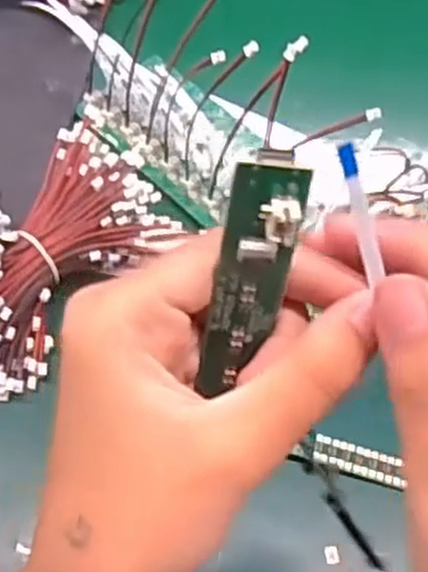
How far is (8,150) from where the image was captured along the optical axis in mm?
522

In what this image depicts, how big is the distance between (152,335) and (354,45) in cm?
68.8

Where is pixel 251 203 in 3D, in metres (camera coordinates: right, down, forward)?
(0.008, -0.019, 0.170)

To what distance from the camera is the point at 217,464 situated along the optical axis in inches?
6.84

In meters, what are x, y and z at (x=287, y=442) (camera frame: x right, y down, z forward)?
(0.017, 0.037, 0.177)

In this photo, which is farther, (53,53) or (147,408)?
(53,53)

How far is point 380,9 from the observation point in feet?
2.562

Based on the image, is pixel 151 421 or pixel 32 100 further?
pixel 32 100

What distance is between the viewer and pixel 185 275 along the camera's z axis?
0.181 metres

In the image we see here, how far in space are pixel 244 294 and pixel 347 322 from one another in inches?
1.01

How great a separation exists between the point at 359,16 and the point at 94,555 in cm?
72.1

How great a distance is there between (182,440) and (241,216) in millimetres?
54

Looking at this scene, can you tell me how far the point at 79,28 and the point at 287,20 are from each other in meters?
0.319

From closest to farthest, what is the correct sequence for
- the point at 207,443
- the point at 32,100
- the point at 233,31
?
the point at 207,443
the point at 32,100
the point at 233,31

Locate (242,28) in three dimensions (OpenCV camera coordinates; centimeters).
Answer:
(2.8, -26.3, 77.9)

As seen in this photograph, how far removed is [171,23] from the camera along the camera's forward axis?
29.51 inches

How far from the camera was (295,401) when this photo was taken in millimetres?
175

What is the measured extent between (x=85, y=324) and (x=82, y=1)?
1.570 ft

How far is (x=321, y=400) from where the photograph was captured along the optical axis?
17.7cm

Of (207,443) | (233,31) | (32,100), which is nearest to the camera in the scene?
(207,443)

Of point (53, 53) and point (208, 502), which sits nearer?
point (208, 502)

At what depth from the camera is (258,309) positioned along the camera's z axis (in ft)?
0.626

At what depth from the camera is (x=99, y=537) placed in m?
0.172
